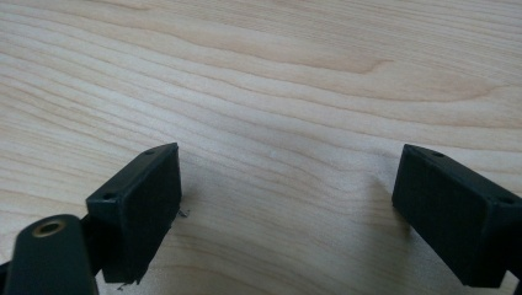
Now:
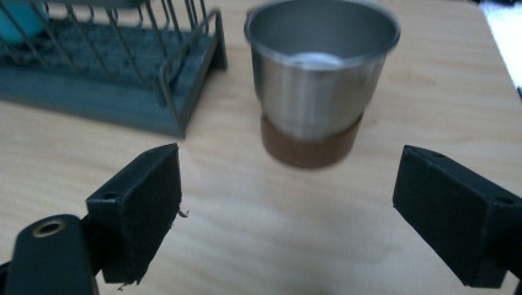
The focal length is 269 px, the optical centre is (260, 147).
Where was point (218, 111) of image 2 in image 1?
out of view
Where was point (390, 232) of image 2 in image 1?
[382, 49]
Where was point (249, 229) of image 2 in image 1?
[228, 47]
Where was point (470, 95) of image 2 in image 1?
out of view
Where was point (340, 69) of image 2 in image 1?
out of view
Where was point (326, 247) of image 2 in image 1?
[313, 61]
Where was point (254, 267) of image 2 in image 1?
[233, 77]
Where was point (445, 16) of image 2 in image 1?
out of view
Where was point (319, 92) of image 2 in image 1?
out of view
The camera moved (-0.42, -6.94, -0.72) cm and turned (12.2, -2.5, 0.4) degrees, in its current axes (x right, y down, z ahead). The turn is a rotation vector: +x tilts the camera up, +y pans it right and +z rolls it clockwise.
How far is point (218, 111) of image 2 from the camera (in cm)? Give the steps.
Same point in image 1: out of view, so can't triangulate
Depth ~ 22.2 cm
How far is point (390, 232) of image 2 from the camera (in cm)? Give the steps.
Same point in image 1: (382, 49)
Lens distortion: small
Without the rotation = (382, 49) rotated by (-12.2, 2.5, -0.4) degrees = (389, 108)
Shift in y = 108 - 232 = -124 px
Pixels from centre = 108 - 147 = -39 px
Depth = (focal length * move down - pixels from centre * move ahead) / shift = (269 * (-6.94) - (-39) * (-0.72)) / (-124) = (-1866.86 - 28.08) / (-124) = -1894.94 / (-124) = 15.3 cm
